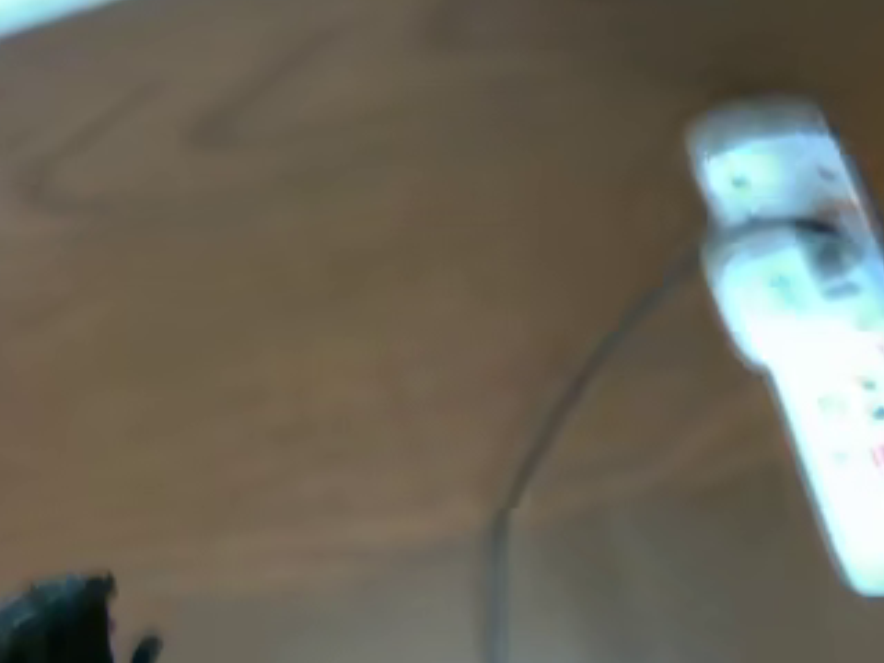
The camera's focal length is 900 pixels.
What's the sideways correction so the jaws line up with the socket at (846, 388)?
1. left by 5.5 inches
2. right by 5.5 inches
2. right by 5.5 inches
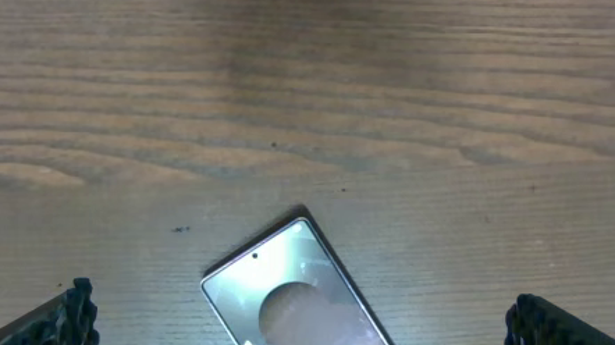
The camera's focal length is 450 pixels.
What's the sideways correction so the jaws line up with the phone at (299, 305)?
Left by 0.4 inches.
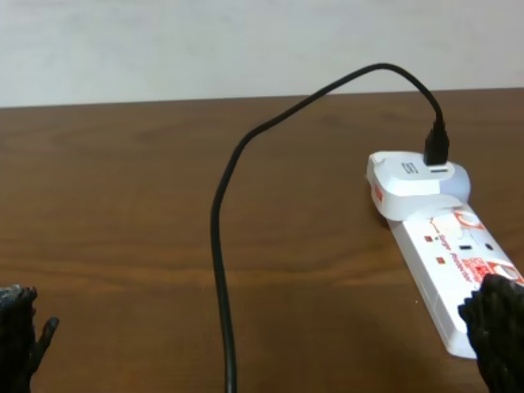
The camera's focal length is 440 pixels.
What's the sideways correction so the jaws line up with the socket at (442, 254)?
1. left by 5.5 inches
2. right by 5.5 inches
2. right by 5.5 inches
